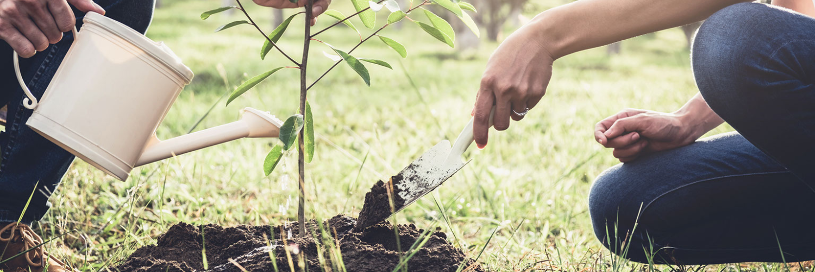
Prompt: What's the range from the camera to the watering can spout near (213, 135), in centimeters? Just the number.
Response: 93.0

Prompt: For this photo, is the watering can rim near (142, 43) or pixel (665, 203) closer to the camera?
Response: watering can rim near (142, 43)

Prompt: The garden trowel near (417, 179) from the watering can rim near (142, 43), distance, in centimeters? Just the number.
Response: 37.3

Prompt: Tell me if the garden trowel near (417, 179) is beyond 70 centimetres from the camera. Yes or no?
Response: Yes.

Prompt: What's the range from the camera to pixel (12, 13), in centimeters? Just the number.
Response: 89.5

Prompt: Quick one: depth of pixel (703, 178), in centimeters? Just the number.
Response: 106.7

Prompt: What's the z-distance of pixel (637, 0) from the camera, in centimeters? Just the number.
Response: 90.5

